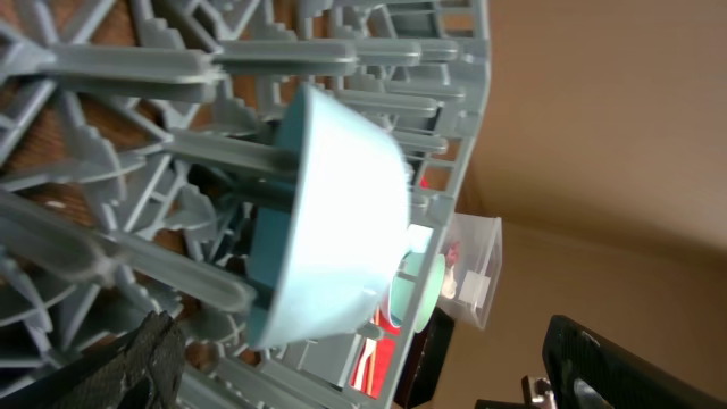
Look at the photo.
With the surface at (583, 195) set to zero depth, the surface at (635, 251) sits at twenty-one centimetres.
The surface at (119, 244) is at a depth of fifteen centimetres.
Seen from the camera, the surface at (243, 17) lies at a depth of nineteen centimetres.
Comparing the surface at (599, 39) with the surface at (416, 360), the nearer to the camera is the surface at (599, 39).
